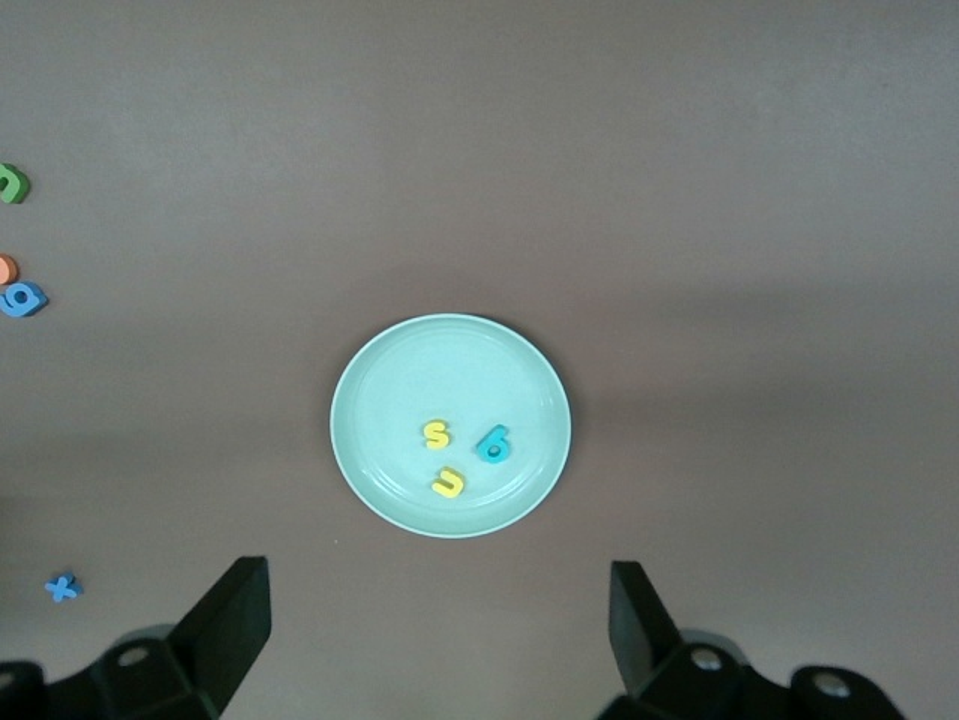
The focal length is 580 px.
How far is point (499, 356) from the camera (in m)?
0.478
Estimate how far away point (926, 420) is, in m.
0.491
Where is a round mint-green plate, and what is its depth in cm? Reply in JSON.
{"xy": [460, 371], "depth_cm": 48.3}
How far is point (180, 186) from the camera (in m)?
0.452
